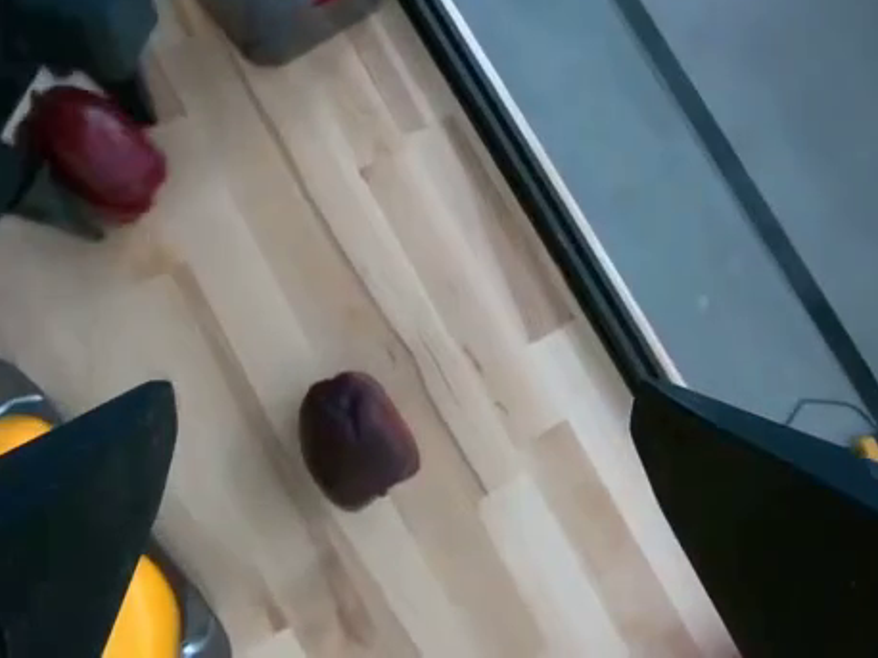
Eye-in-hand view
- If I want to set a napkin beside the red pepper located at (89,141) on the side facing the dark red apple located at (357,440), which side of the red pepper located at (89,141) is that in the image, right or left?
= right
- Which of the red pepper located at (89,141) or the dark red apple does not have the other one to its right, from the camera's view?
= the dark red apple
